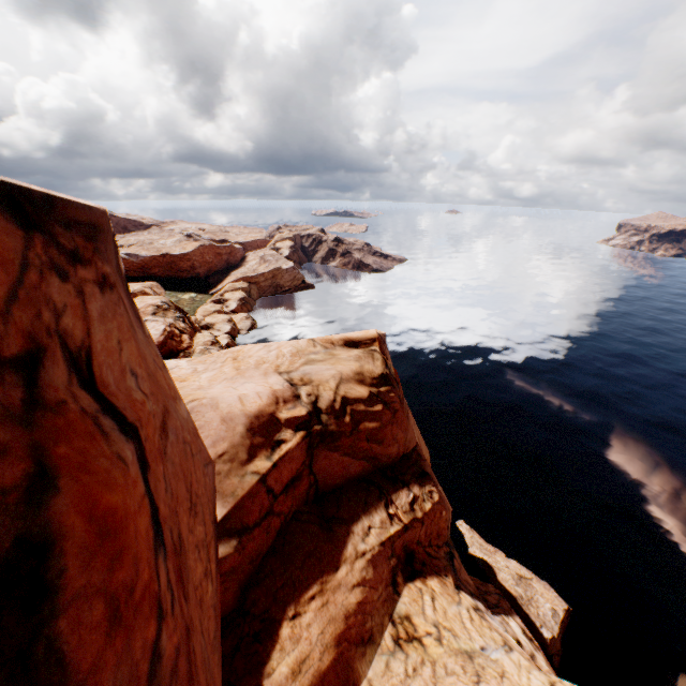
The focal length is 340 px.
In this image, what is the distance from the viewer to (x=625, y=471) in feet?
124

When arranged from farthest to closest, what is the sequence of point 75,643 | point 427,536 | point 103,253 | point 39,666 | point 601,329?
point 601,329 → point 427,536 → point 103,253 → point 75,643 → point 39,666

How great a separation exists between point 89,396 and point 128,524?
1.26 meters

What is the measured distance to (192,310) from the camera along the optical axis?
239ft

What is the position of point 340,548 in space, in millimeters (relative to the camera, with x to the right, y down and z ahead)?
(-103, 7854, 13125)

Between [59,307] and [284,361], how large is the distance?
1518 cm

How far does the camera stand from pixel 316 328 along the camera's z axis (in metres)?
71.2

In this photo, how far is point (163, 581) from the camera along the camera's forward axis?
2.81 meters

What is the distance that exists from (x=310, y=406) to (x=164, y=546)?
40.3 ft

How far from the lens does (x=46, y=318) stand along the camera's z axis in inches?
109

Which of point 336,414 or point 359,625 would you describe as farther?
point 336,414

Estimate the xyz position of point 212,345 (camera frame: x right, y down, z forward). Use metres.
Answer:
(-20.79, 0.43, 54.75)

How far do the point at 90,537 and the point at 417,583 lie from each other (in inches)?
598

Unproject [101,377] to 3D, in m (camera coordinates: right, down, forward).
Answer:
(-2.39, 0.34, 3.38)

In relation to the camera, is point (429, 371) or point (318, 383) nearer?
point (318, 383)

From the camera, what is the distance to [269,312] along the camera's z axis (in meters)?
79.1

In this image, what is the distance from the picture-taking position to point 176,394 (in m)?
6.60

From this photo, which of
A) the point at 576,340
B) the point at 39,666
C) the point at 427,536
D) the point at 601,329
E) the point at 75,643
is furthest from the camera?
the point at 601,329

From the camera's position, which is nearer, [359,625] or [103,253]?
[103,253]

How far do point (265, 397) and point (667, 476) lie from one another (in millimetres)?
46012

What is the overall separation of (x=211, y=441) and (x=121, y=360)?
9.49m

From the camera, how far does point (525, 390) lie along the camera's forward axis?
51.8 metres

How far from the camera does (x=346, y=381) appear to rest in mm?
17594
